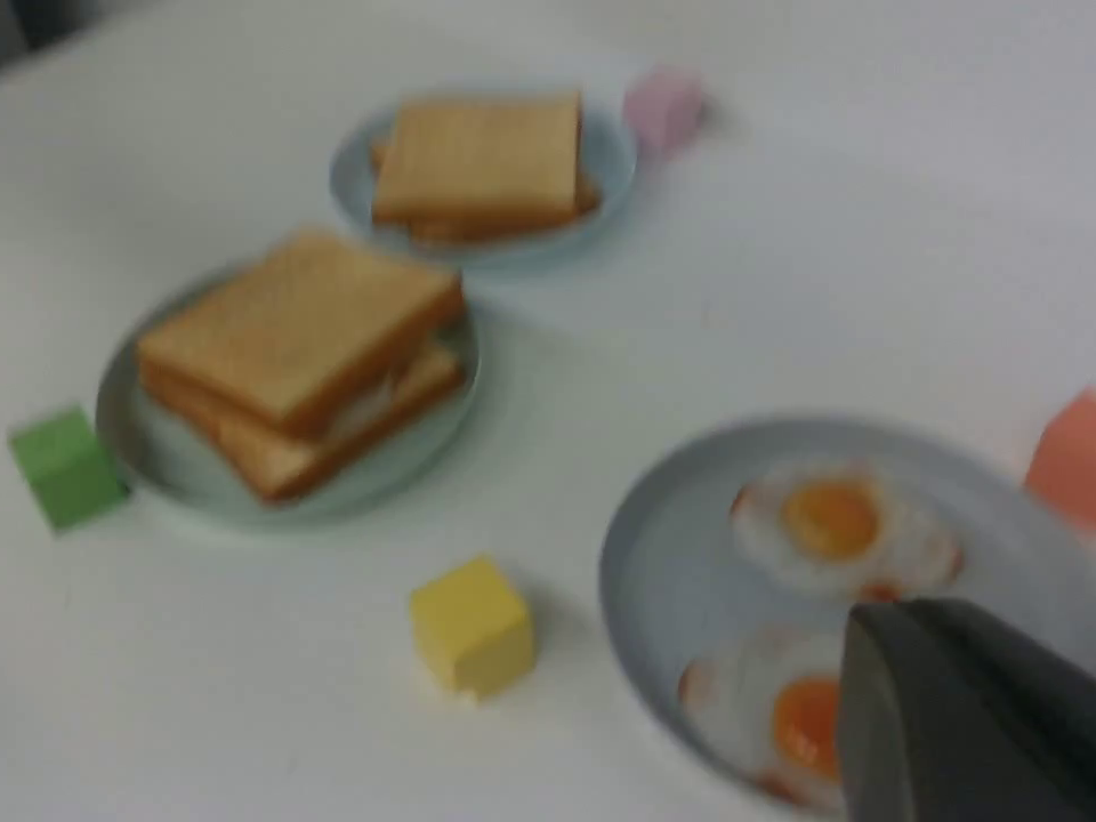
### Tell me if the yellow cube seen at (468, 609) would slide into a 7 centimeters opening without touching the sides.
Yes.

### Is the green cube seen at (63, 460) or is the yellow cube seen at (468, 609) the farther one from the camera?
The green cube.

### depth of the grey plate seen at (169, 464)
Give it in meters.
0.492 meters.

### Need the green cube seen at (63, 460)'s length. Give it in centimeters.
4.8 centimeters.

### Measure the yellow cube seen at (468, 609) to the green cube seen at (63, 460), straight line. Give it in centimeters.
19.9 centimeters.

